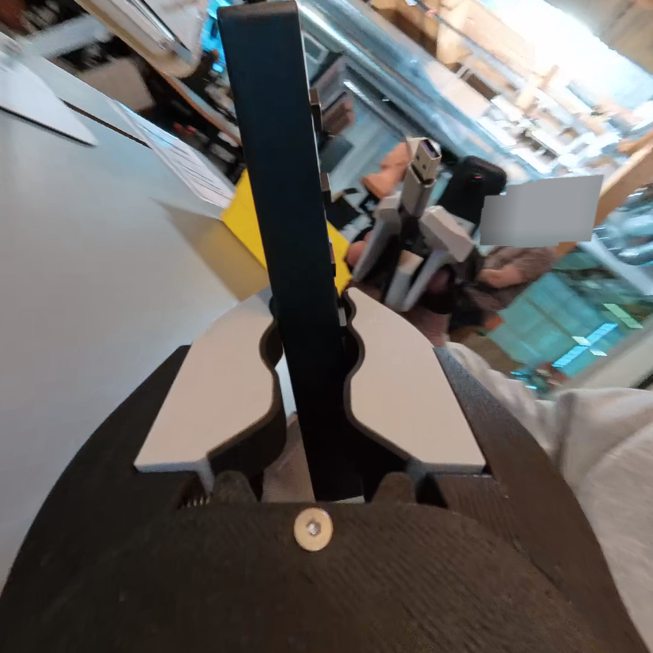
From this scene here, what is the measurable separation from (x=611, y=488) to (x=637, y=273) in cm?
466.6

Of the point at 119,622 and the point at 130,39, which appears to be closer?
the point at 119,622

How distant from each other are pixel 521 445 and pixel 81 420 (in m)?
0.169

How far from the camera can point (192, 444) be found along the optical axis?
6.7cm

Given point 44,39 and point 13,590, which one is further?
point 44,39

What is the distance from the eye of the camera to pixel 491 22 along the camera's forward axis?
331.9cm

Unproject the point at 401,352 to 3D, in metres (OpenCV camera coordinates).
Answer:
(0.021, 0.007, 0.092)

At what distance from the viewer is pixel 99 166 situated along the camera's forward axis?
0.338 metres

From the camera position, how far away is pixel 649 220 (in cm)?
287.3

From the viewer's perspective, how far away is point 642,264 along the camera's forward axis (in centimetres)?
332.0

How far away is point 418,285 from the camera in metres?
0.198

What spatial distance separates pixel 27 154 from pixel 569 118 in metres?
4.551

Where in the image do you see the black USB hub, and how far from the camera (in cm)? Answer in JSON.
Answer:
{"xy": [284, 183], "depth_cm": 8.8}

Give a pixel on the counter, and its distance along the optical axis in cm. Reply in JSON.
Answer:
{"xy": [38, 258], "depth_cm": 19.1}

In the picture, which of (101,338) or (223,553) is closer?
(223,553)

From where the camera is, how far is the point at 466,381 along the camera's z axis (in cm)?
8.3

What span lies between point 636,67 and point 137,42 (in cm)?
287.0

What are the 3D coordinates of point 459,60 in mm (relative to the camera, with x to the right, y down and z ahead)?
(1801, -3603, 4212)

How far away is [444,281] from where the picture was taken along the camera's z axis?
0.213m
